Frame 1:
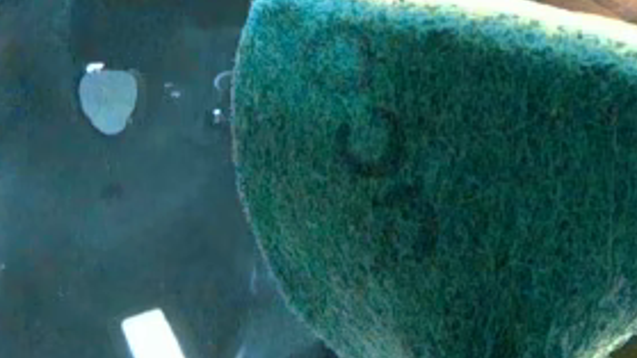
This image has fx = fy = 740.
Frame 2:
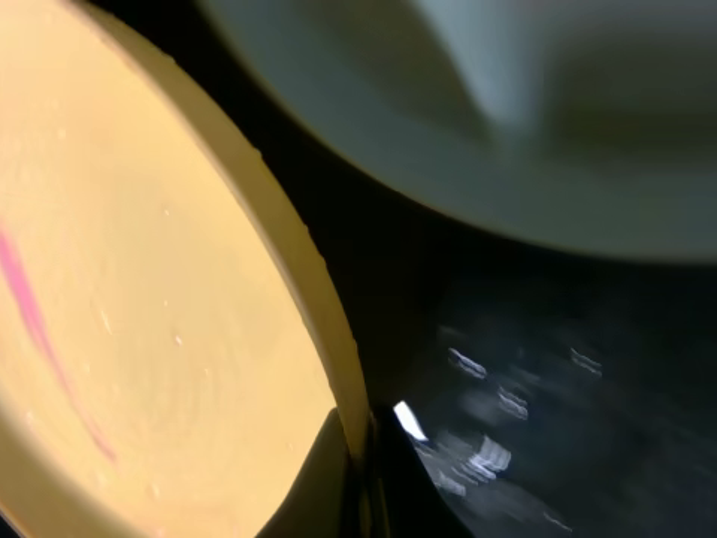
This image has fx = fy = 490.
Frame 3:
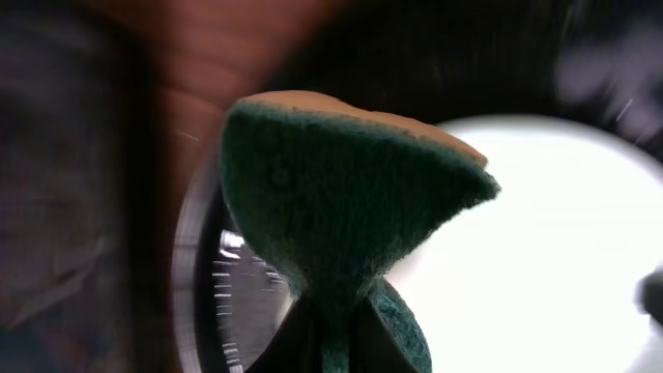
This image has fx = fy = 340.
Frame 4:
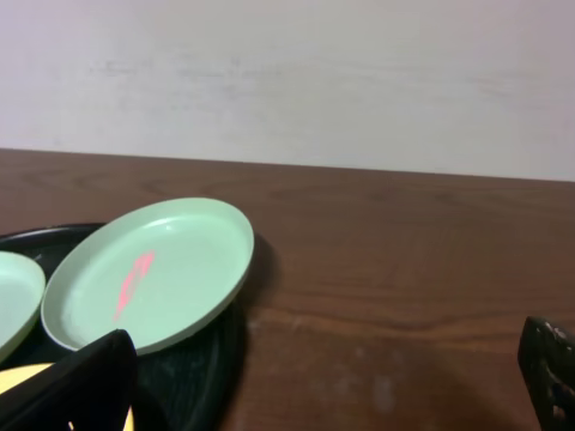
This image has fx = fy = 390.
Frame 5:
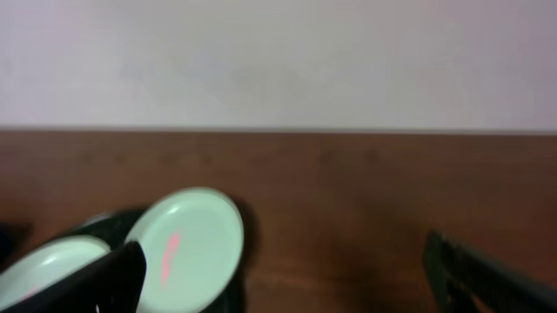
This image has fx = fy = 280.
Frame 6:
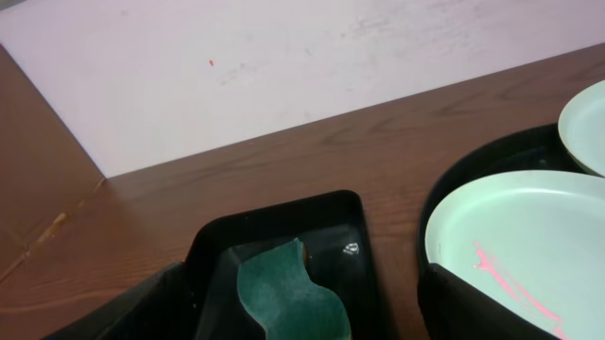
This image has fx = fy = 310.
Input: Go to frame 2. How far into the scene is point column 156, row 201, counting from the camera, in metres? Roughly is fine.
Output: It's roughly 0.10m from the lens.
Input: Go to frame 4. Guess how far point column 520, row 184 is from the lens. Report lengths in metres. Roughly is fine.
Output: 0.56m from the camera.
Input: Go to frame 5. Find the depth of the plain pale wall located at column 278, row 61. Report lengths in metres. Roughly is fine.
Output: Roughly 0.53m from the viewpoint.
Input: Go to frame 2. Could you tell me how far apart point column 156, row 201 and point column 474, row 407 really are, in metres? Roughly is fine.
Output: 0.09m or so.
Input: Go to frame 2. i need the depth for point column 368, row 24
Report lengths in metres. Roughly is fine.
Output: 0.11m.
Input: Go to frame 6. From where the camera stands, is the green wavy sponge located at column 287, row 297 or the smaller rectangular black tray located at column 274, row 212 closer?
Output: The nearer one is the green wavy sponge.
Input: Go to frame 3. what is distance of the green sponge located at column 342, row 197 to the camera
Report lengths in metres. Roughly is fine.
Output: 0.08m from the camera.
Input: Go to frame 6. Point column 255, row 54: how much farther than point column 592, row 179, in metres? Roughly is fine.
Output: It's 0.28m deeper.
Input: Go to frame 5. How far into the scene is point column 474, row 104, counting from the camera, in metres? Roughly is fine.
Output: Maybe 0.54m.
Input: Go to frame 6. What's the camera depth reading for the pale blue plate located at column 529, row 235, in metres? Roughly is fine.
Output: 0.26m or so.
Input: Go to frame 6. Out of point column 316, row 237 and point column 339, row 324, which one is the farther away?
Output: It's point column 316, row 237.
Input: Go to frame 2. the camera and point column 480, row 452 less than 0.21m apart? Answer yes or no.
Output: Yes.
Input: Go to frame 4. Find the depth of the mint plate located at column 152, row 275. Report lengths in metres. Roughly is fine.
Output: About 0.38m.
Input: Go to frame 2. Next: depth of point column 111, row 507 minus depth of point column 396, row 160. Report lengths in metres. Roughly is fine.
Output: The gap is 0.04m.
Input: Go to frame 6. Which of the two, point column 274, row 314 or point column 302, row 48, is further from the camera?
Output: My answer is point column 302, row 48.
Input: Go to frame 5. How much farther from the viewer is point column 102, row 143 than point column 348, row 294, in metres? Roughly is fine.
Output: It's 0.30m farther away.
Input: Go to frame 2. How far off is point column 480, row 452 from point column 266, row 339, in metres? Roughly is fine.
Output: approx 0.07m
